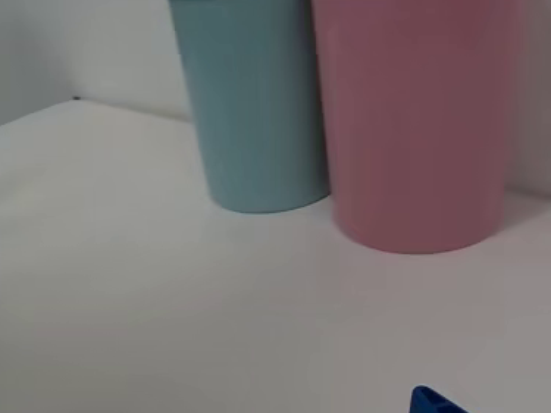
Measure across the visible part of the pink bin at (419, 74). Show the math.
Actual span ≈ 14.2 cm
Edge pixels: (324, 110), (513, 88)
Span in the image = sqrt((513 - 324)^2 + (110 - 88)^2) = 190 px
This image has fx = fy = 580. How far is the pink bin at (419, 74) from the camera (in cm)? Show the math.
Distance from the camera = focal length * actual span / span in the image = 580 * 14.2 / 190 = 43.3 cm
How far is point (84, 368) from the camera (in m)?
0.44
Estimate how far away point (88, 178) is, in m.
0.76
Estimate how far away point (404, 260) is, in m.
0.48
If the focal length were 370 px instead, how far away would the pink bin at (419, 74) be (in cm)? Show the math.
Distance from the camera = focal length * actual span / span in the image = 370 * 14.2 / 190 = 27.7 cm
